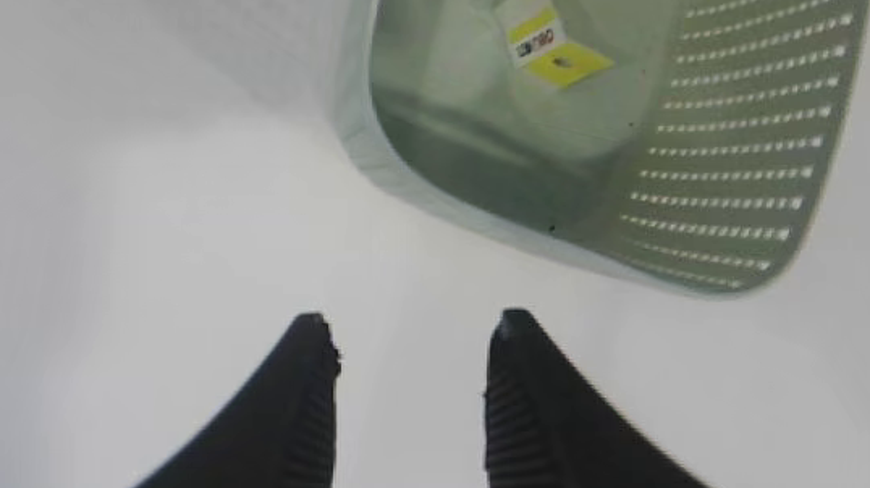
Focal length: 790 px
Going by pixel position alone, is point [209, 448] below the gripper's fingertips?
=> yes
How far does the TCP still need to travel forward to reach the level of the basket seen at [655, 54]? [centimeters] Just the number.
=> 21.1
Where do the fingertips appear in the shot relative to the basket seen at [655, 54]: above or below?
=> below
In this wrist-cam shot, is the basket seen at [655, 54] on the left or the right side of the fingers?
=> right
